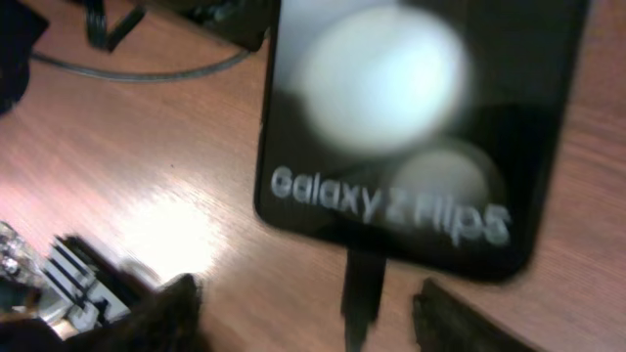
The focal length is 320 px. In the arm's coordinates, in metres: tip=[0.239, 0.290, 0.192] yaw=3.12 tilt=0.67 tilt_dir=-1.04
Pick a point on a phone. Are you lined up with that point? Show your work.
Phone: pixel (418, 87)
Spot straight below the gripper: (398, 242)
Error right in the picture ~ 0.034 m
Error up in the picture ~ 0.052 m
Picture right, in the arm's axes = (cos(yaw), sin(yaw)) = (cos(3.12), sin(3.12)) = (-1.000, 0.022)
Picture up, in the arm's axes = (-sin(yaw), cos(yaw)) = (-0.022, -1.000)
Move = error right * picture right + error up * picture up = 0.034 * (-1.000, 0.022) + 0.052 * (-0.022, -1.000) = (-0.035, -0.051) m
Goal = tip + move = (0.239, 0.290) + (-0.035, -0.051) = (0.204, 0.239) m
Length of the move = sqrt((-0.035)**2 + (-0.051)**2) = 0.062 m
Lined up (within 0.02 m)? 0.062 >= 0.02, so no
